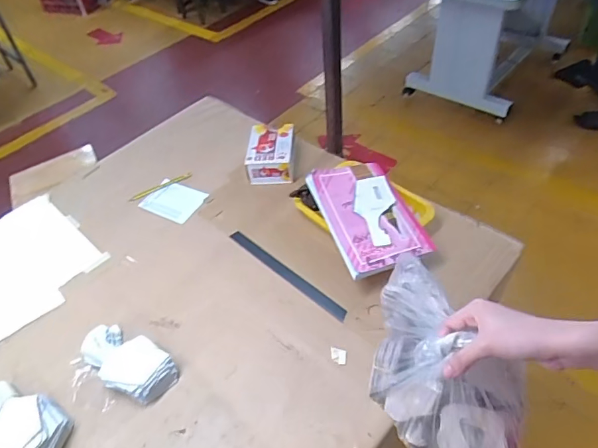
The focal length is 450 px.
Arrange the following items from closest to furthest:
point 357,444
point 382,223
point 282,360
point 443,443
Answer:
point 443,443 → point 357,444 → point 282,360 → point 382,223

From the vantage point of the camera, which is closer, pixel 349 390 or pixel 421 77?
pixel 349 390

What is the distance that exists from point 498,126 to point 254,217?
167.3 centimetres

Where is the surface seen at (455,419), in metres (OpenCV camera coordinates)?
(0.176, 0.221, 0.539)

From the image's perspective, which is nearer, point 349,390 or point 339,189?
point 349,390

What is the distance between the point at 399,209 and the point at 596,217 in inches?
56.08

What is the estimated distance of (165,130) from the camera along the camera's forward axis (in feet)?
3.93

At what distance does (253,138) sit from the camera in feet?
3.60

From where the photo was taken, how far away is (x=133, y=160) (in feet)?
3.81

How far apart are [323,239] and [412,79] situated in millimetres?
1901

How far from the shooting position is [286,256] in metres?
0.93

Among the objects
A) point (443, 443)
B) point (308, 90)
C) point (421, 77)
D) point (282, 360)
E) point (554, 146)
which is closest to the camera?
point (443, 443)

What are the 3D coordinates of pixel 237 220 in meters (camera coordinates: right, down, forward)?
(-0.136, -0.009, 1.000)

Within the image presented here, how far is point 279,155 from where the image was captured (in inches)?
41.73

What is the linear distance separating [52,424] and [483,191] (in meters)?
1.82

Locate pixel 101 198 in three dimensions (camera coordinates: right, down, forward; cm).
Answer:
(-48.9, -6.3, 109.7)

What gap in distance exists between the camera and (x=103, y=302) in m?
0.89

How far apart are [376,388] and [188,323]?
40.4cm

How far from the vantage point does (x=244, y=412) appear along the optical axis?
28.70 inches

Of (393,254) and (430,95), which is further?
(430,95)

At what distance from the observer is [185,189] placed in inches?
43.13

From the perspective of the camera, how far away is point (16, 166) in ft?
7.91

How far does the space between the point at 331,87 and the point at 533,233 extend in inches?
51.81
